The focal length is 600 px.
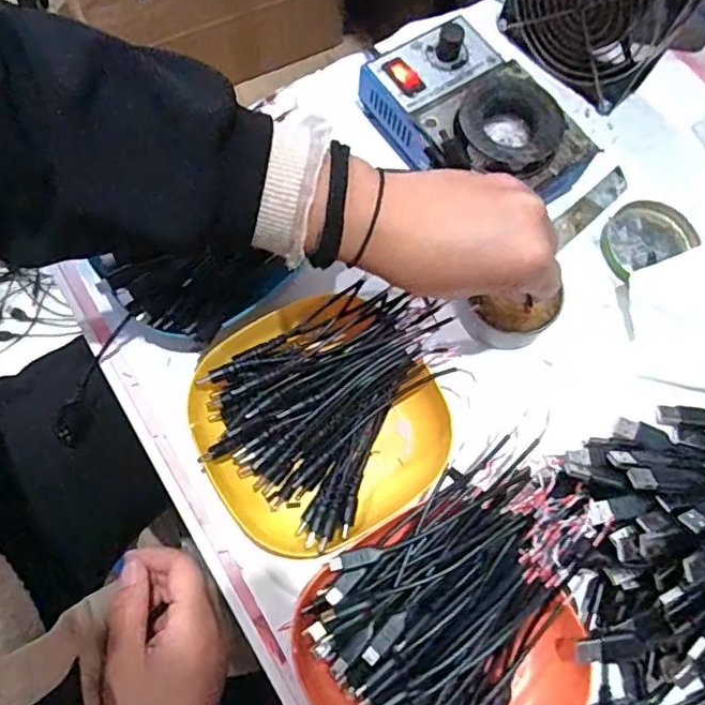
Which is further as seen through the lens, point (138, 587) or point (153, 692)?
point (138, 587)

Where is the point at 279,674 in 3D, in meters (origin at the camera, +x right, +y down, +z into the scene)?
(-0.041, 0.180, 0.337)

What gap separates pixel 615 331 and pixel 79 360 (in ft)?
1.30

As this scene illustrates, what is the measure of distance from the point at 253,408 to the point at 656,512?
23.3 cm

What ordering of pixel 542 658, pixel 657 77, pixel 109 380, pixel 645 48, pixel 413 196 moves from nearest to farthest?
pixel 413 196, pixel 542 658, pixel 109 380, pixel 645 48, pixel 657 77

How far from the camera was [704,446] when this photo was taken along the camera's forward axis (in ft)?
1.26

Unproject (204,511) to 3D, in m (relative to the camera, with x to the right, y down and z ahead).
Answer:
(-0.089, 0.095, 0.359)

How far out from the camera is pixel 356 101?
1.524 feet

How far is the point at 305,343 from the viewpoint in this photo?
37.3 centimetres

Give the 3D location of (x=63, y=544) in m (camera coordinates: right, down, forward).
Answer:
(-0.226, 0.150, 0.464)

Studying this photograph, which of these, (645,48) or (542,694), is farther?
(645,48)

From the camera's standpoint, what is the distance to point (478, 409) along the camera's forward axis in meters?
0.40

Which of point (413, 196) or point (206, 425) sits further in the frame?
point (206, 425)

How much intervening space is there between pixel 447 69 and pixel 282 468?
30.0 centimetres

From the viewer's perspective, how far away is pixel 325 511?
0.34 meters

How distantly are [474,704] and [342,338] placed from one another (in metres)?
0.21

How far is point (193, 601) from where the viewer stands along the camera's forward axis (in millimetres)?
349

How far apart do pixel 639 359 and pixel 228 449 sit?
0.27 m

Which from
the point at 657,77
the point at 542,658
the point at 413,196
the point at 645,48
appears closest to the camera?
the point at 413,196

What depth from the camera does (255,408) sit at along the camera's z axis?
1.159ft

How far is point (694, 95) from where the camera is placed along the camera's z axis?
485mm

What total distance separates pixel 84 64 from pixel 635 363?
36.3 centimetres

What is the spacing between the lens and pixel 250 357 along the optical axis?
0.37 m
